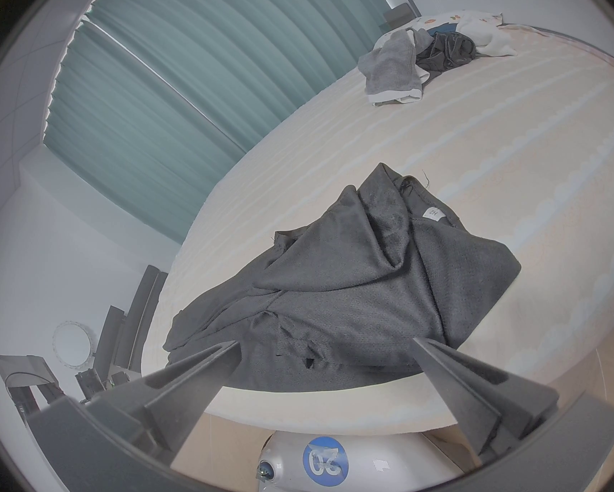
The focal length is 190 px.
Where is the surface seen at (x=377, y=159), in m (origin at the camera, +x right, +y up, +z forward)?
(0.101, 0.126, 0.244)

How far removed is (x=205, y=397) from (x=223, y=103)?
5.930 ft

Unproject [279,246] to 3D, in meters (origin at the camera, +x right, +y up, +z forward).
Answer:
(-0.035, 0.000, 0.233)

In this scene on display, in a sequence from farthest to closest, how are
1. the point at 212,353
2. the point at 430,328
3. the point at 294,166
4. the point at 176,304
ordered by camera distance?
the point at 176,304 → the point at 294,166 → the point at 430,328 → the point at 212,353

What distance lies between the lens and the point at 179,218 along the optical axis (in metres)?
2.039

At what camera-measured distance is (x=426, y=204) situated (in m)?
0.151

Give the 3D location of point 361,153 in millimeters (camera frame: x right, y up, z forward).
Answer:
(87, 152, 279)

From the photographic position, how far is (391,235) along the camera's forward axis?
0.470ft

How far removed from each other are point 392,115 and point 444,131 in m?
0.138

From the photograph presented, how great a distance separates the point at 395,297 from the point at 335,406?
105 millimetres

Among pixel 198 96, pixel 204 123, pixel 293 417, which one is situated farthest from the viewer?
pixel 204 123

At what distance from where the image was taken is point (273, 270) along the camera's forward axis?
21.1cm

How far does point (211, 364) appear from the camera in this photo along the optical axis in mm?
65

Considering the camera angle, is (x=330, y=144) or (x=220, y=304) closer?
(x=220, y=304)

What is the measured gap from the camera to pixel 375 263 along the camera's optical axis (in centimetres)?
13.0

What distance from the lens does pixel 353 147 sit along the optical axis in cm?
30.7

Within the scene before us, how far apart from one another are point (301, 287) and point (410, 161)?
199 mm

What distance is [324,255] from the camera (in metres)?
0.177

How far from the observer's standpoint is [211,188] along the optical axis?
5.952ft

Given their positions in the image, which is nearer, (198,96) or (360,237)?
(360,237)

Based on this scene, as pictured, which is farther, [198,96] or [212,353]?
[198,96]

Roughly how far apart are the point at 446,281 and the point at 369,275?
5.5 cm

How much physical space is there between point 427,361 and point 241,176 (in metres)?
0.929
